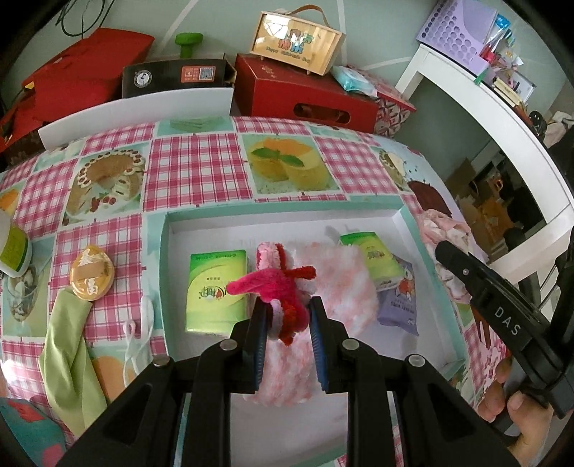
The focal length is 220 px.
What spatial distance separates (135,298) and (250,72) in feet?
1.455

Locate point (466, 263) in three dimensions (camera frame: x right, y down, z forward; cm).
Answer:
(13.3, 1.2, 12.1)

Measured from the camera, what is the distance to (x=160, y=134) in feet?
0.789

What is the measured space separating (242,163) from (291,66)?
395mm

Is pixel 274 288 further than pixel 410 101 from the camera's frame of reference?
No

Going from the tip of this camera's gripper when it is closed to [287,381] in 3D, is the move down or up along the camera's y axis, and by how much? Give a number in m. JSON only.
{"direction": "down", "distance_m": 0.065}

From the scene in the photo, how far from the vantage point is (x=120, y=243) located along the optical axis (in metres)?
0.171

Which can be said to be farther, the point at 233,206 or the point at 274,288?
the point at 233,206

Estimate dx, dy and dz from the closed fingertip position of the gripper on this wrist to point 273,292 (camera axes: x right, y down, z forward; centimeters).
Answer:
(-0.6, -1.3, -2.6)

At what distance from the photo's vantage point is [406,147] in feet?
1.472

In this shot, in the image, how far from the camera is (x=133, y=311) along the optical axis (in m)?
0.149

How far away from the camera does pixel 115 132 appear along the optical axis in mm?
222

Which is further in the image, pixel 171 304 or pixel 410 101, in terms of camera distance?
pixel 410 101

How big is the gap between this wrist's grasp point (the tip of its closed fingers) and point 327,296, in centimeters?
3.7

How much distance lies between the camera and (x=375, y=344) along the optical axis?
19.1cm

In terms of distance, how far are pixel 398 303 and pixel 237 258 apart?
0.162 meters

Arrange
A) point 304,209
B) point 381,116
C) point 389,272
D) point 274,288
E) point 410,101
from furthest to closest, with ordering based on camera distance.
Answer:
point 410,101, point 381,116, point 304,209, point 389,272, point 274,288

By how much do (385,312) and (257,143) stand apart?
0.863ft

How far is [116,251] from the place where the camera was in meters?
0.166

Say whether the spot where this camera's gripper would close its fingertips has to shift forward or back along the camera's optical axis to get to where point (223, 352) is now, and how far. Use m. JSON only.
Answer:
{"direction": "back", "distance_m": 0.061}

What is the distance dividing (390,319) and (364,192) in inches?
7.22

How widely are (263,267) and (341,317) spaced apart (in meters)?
0.074

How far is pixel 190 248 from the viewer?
0.186m

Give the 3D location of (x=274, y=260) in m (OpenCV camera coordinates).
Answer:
(-0.006, 0.007, 0.115)

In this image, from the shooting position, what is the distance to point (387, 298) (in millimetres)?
197

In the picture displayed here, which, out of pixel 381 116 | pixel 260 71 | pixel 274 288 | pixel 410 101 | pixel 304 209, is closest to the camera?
pixel 274 288

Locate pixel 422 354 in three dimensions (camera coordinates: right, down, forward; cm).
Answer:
(15.9, 12.5, 19.9)
